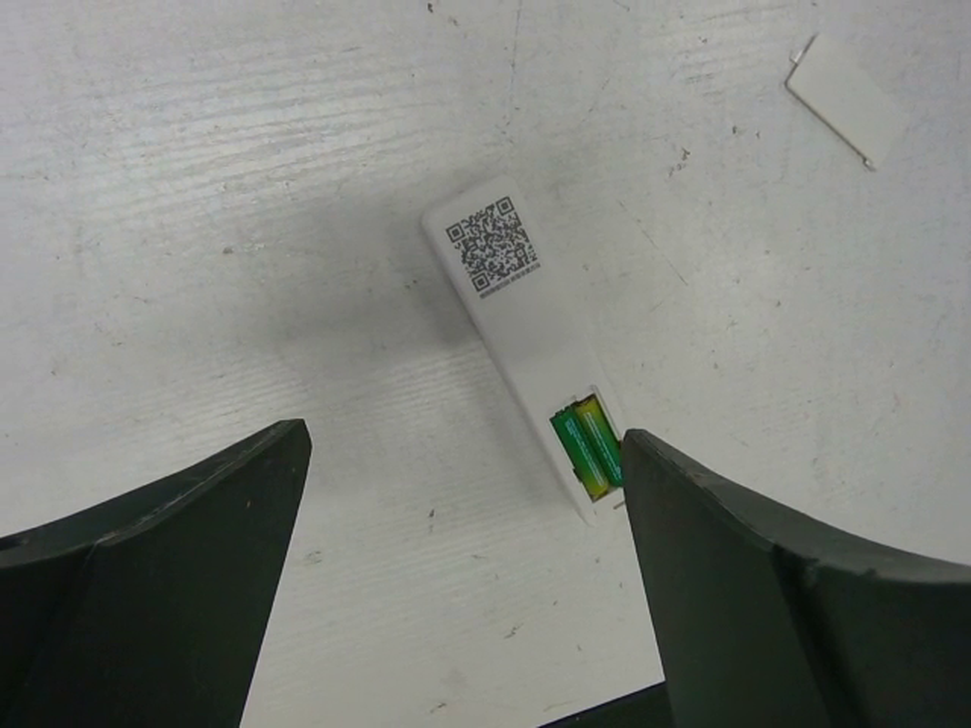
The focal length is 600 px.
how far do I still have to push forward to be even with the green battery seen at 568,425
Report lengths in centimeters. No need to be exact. About 5 cm
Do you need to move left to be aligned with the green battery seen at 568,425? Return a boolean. False
